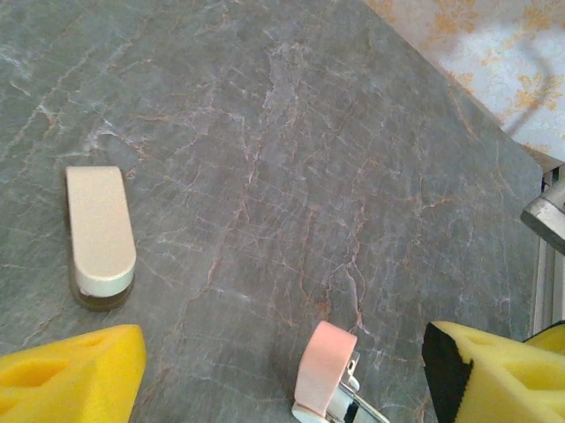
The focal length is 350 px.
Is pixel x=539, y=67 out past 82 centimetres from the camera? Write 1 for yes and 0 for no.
0

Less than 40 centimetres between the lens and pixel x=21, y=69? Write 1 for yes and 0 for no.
1

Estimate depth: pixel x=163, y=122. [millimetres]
217 millimetres.

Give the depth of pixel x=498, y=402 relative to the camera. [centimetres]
6.1 centimetres.

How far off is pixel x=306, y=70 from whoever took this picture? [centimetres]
30.1 centimetres.

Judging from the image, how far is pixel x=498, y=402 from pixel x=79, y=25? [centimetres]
27.6 centimetres.

